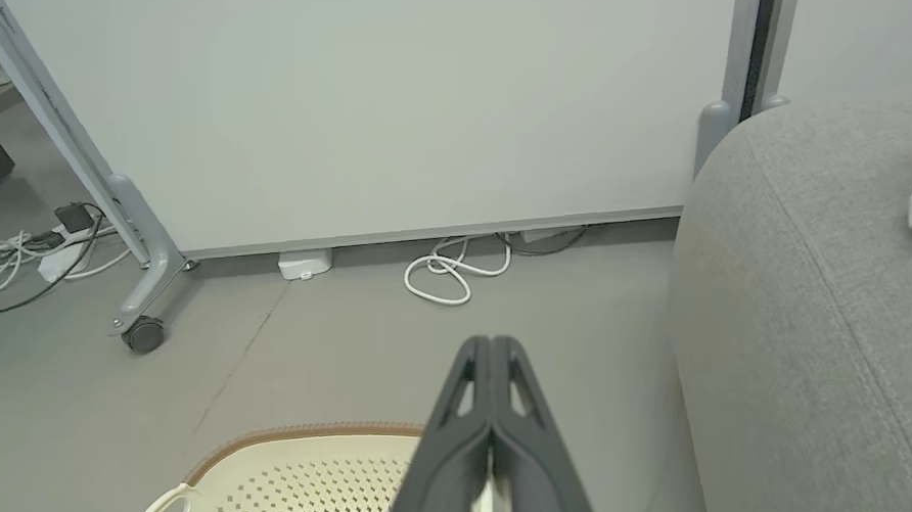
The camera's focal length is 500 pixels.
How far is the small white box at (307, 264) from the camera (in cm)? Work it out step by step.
Physical size ≈ 9.5 cm
Endpoints: (279, 267), (331, 263)
Size in pixels = sqrt((331 - 279)^2 + (267 - 263)^2) = 52 px
Depth = focal length * physical size / size in pixels = 500 * 9.5 / 52 = 91.3 cm
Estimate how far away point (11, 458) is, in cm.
71.4
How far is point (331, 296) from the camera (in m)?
0.883
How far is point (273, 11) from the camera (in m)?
0.635
